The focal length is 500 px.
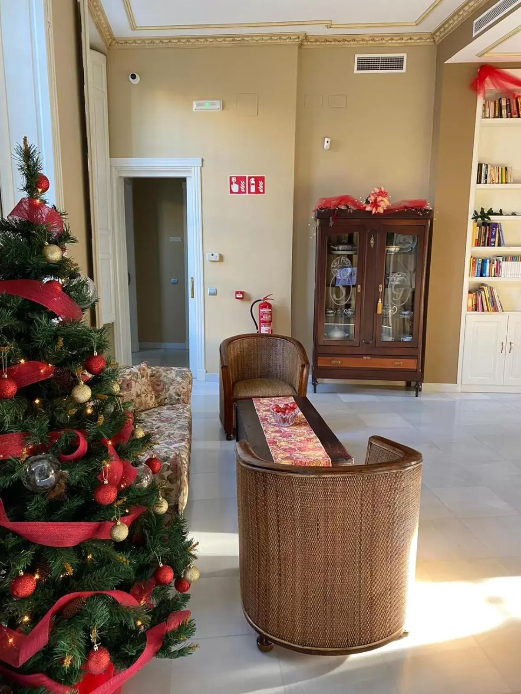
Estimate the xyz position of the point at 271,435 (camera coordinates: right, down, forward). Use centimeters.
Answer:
(6, 51, 287)

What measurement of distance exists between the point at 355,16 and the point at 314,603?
16.4ft

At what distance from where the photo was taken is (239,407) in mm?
3490

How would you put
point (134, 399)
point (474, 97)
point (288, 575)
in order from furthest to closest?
point (474, 97) → point (134, 399) → point (288, 575)

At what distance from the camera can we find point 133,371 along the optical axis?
10.7ft

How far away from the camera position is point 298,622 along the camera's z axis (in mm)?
1743

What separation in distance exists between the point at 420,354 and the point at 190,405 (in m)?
2.75

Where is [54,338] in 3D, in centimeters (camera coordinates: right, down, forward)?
(-52, -2, 128)

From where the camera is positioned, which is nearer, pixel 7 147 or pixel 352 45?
pixel 7 147

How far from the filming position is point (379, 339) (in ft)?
17.2

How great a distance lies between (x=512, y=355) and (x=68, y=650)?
5.30 meters

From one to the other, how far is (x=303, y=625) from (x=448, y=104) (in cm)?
503

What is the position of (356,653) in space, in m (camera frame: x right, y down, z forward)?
(0.34, 1.10, 1.80)

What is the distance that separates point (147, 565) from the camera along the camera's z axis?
148cm

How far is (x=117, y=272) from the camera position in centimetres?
545

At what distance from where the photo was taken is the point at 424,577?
7.61ft

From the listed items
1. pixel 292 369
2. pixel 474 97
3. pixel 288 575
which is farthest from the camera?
pixel 474 97

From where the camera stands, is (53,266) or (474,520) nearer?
(53,266)

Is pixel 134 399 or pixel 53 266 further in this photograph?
pixel 134 399

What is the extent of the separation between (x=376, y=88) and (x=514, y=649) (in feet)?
16.7

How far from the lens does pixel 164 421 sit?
3070 mm

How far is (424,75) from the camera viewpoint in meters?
5.19

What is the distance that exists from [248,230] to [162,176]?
1090 mm
